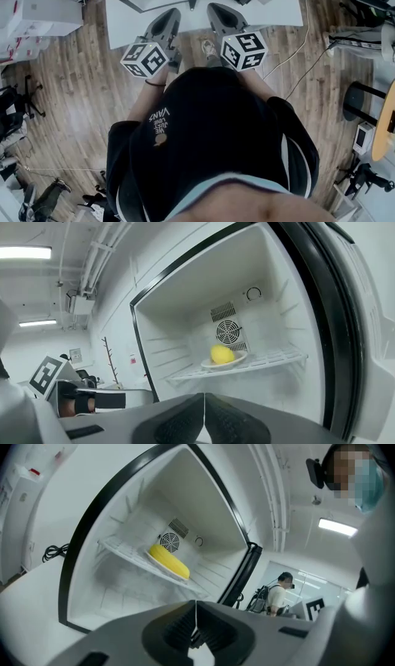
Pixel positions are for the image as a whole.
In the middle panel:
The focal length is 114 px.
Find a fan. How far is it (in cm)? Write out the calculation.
Pixel: (226, 331)
Edges: (219, 323), (236, 341)
Size in the image = sqrt((236 - 219)**2 + (341 - 323)**2) = 25 px
Actual size ~ 8.3 cm
Depth = focal length * actual size / size in the image = 114 * 8.3 / 25 = 37.8 cm
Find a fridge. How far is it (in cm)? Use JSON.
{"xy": [186, 293], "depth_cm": 31.7}
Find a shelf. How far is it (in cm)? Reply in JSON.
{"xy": [272, 361], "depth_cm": 19.5}
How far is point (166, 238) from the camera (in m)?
1.109
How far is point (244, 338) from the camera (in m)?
0.371
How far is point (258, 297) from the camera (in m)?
0.336
